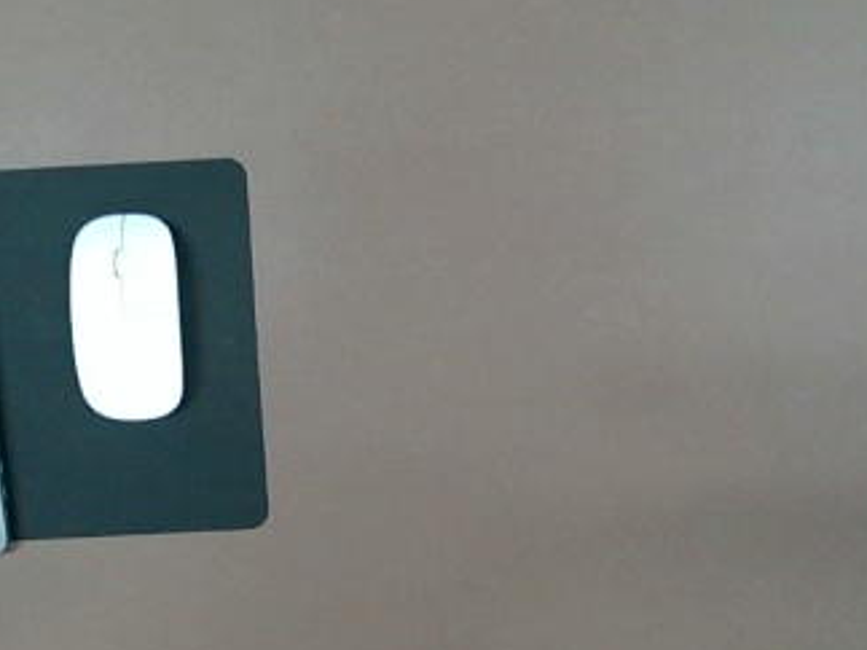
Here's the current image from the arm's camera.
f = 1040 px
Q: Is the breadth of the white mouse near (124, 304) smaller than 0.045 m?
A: No
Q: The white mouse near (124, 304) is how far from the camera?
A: 572 mm.
